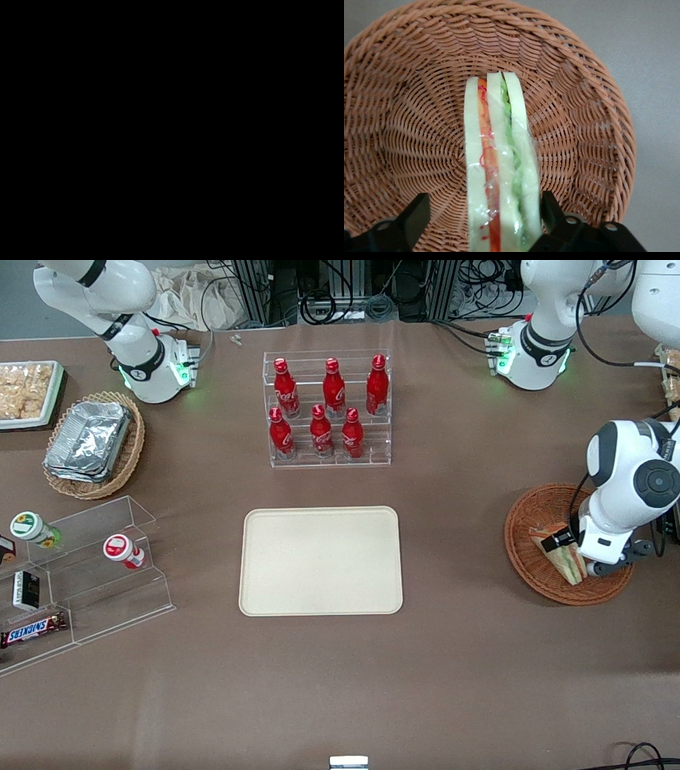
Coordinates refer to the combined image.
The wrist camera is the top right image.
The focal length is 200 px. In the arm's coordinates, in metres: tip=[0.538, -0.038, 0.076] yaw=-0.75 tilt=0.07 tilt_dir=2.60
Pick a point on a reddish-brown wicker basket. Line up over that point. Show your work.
Reddish-brown wicker basket: pixel (402, 120)
Spot straight below the gripper: (498, 193)
Error right in the image ≈ -0.113 m
Error up in the image ≈ 0.051 m
Image right, in the arm's axes = (cos(yaw), sin(yaw)) = (cos(-0.75), sin(-0.75)) = (0.732, -0.682)
Image up, in the arm's axes = (-sin(yaw), cos(yaw)) = (0.682, 0.732)
Move = error right × image right + error up × image up = -0.113 × (0.732, -0.682) + 0.051 × (0.682, 0.732) = (-0.048, 0.114) m
New position = tip + move = (0.538, -0.038) + (-0.048, 0.114) = (0.490, 0.076) m
Length of the move = √((-0.048)² + 0.114²) = 0.124 m
Lined up before the move (within 0.02 m)? 0.124 ≥ 0.02, so no
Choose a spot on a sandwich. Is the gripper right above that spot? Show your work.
Sandwich: pixel (499, 173)
Spot straight below the gripper: (498, 193)
Error right in the image ≈ 0.005 m
Error up in the image ≈ 0.027 m
Image right, in the arm's axes = (cos(yaw), sin(yaw)) = (cos(-0.75), sin(-0.75)) = (0.732, -0.682)
Image up, in the arm's axes = (-sin(yaw), cos(yaw)) = (0.682, 0.732)
Move = error right × image right + error up × image up = 0.005 × (0.732, -0.682) + 0.027 × (0.682, 0.732) = (0.022, 0.016) m
New position = tip + move = (0.538, -0.038) + (0.022, 0.016) = (0.560, -0.022) m
Length of the move = √(0.022² + 0.016²) = 0.027 m
Lined up (within 0.02 m)? 0.027 ≥ 0.02, so no
